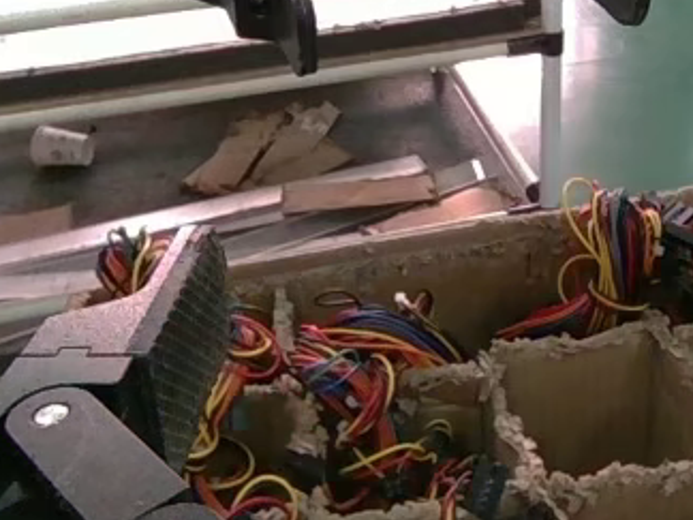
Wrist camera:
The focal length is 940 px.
Operator: Which is further into the scene, point (360, 352) or the metal trolley at (86, 103)?
Robot: The metal trolley at (86, 103).
Operator: What's the camera depth reading for point (559, 264)?
Robot: 52.0 cm.
Operator: So how far away from us is point (366, 155) in this picture?
Robot: 167.0 cm.
Operator: Tell me the distance from the viewpoint to point (548, 1).
Robot: 114.7 cm.
Operator: Estimate the camera's range to point (672, 349).
Robot: 44.8 cm.
